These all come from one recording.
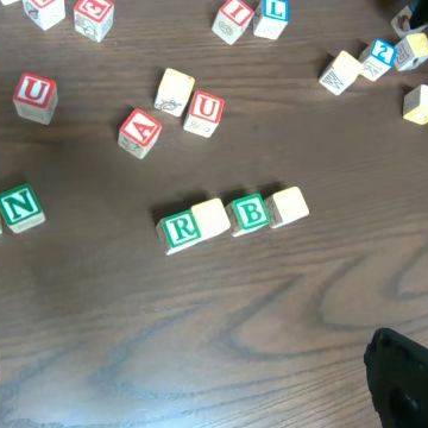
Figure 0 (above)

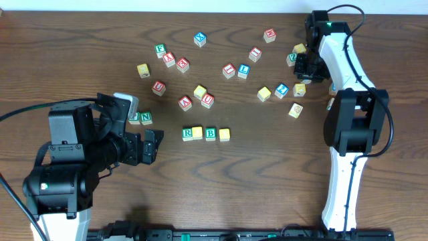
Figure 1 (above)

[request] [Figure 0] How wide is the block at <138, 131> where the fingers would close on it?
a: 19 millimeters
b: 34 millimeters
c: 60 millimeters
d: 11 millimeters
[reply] b
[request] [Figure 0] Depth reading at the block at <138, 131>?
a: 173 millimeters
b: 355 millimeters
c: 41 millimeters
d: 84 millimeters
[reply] b
